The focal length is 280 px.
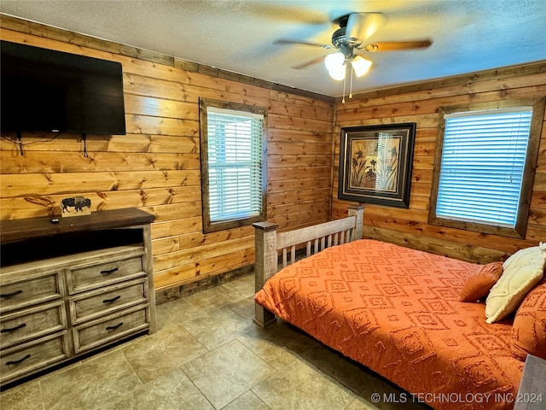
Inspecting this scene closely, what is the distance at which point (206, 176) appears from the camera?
3098 millimetres

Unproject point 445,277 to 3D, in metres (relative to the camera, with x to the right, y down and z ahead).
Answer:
(1.39, 0.58, 2.27)

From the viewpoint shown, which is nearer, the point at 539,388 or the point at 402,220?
the point at 539,388

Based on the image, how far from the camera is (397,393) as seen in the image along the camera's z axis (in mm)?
1815

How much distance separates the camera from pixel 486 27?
6.61 ft

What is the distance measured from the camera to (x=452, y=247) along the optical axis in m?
3.46

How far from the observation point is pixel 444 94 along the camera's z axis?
3.37 m

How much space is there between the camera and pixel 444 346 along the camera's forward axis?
149 cm

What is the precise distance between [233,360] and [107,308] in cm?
104

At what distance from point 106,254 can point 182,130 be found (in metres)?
1.41

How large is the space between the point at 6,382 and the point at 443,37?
12.8 ft

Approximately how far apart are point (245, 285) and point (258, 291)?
0.96m

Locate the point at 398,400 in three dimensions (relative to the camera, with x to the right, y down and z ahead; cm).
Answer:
(79, 122, 177)

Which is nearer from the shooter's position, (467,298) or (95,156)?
(467,298)

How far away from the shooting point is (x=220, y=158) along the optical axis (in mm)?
3258

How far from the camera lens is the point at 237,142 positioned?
3395mm

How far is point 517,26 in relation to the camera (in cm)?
198

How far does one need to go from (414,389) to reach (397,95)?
3455 mm

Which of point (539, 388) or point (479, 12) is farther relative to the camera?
point (479, 12)

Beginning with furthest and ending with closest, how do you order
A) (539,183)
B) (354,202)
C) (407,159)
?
(354,202), (407,159), (539,183)

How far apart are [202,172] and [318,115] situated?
85.3 inches

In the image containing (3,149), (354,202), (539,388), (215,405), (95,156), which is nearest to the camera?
(539,388)

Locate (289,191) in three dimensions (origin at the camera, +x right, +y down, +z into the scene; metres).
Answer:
(0.24, -0.19, 4.09)
